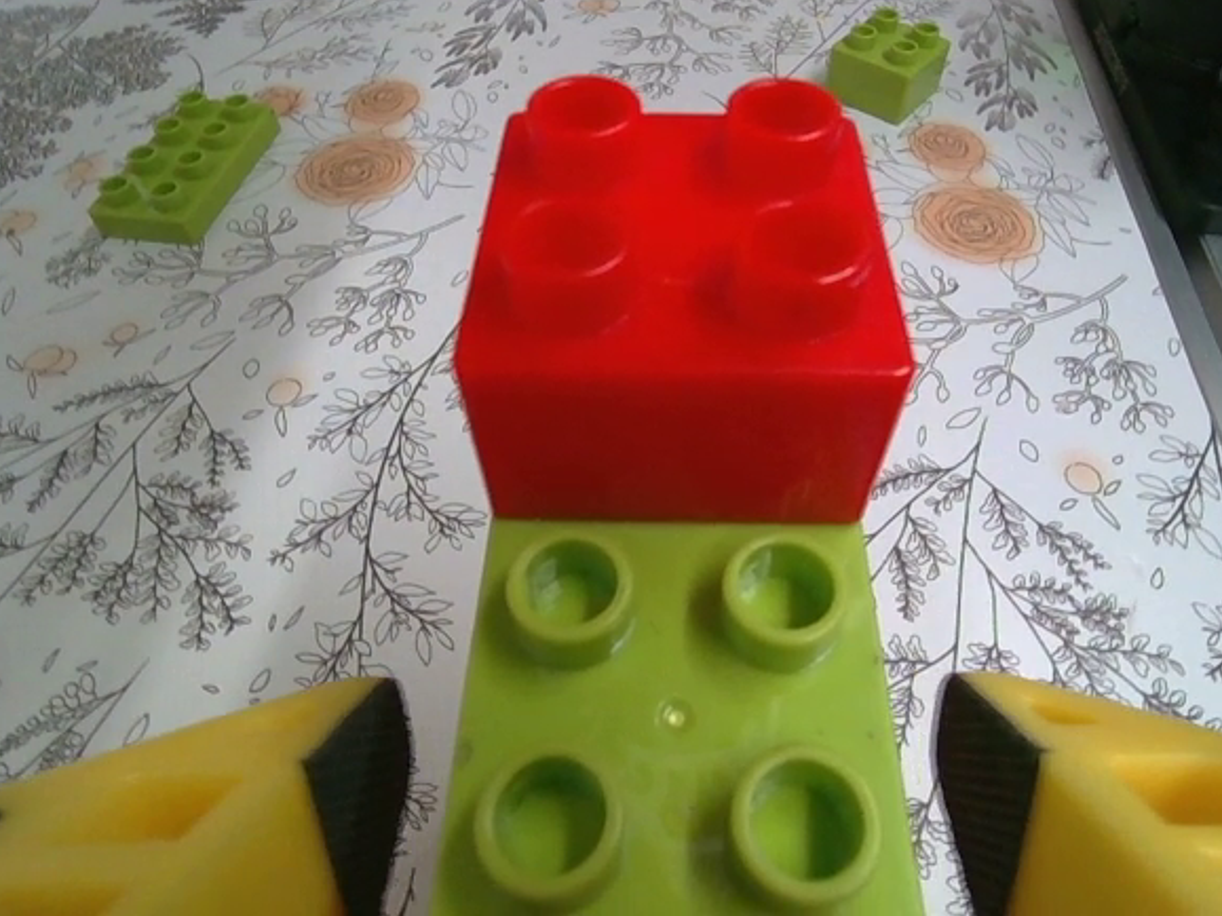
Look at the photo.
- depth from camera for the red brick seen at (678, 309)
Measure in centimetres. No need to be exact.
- Approx. 6 centimetres
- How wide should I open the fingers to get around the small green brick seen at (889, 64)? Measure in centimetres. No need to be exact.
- Approx. 4 centimetres
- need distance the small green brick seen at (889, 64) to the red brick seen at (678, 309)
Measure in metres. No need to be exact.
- Approx. 0.26 metres
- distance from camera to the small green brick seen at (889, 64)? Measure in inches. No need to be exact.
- Approx. 11 inches
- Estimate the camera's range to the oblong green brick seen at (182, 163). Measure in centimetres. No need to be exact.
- Approx. 26 centimetres
